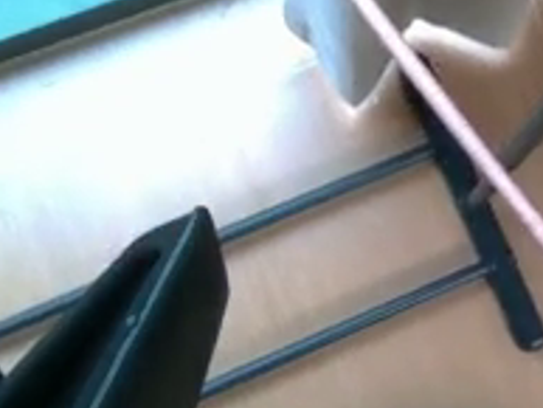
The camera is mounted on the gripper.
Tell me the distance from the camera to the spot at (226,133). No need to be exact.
121 centimetres
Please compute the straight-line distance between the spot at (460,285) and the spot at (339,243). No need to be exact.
16 centimetres
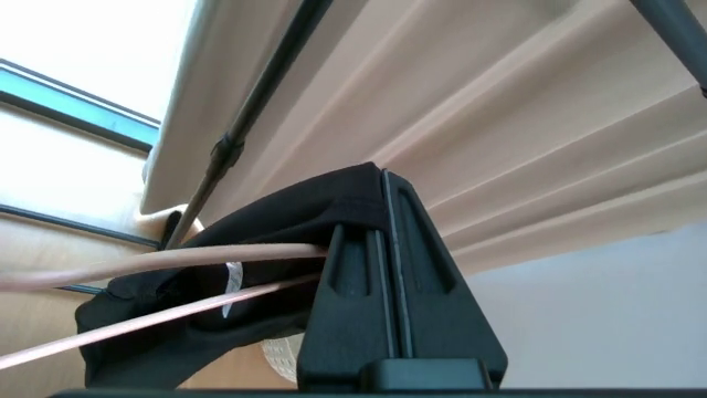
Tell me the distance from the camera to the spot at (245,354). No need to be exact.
111 centimetres
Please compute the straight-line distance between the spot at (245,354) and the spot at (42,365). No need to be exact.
50 centimetres
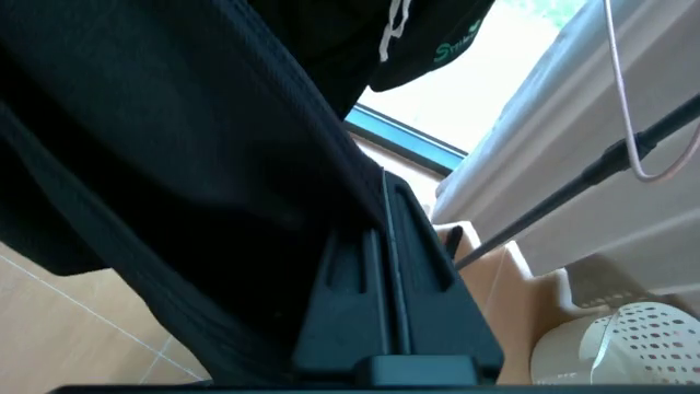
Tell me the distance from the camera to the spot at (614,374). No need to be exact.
107 centimetres
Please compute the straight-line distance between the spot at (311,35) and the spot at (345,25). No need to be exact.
5 centimetres
